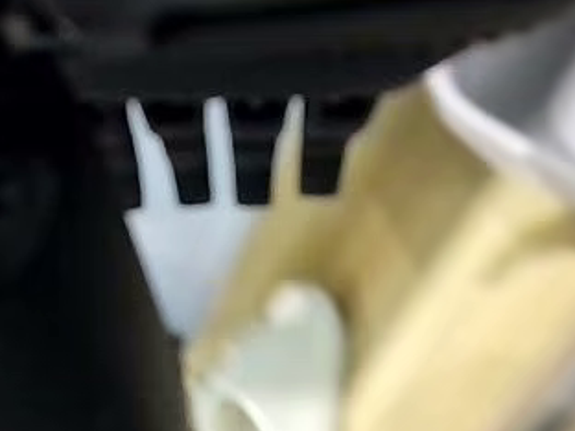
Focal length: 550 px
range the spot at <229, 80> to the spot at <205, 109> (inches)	1.9
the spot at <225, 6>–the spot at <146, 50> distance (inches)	0.4
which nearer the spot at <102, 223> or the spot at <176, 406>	spot at <102, 223>
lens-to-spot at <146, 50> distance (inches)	2.3
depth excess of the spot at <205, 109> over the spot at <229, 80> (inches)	1.9
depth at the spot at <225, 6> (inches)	2.1
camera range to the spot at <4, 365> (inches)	2.5
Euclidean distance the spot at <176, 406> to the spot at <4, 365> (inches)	1.3
